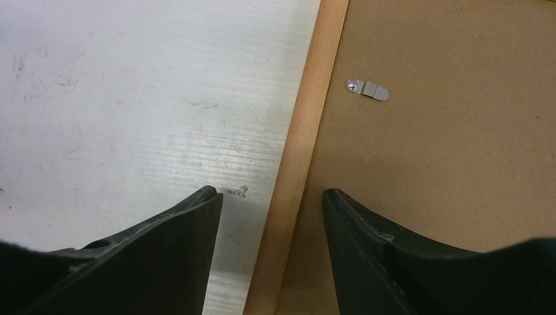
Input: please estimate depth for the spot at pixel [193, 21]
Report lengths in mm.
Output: approx. 170 mm
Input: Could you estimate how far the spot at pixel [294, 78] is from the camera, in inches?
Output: approx. 6.6 in
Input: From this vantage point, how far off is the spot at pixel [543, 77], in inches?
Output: approx. 6.3 in
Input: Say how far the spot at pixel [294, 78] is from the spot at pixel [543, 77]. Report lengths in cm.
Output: approx. 14.2 cm
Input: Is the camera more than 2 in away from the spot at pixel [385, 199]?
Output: yes
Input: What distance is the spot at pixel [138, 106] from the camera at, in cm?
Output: approx. 16.7 cm
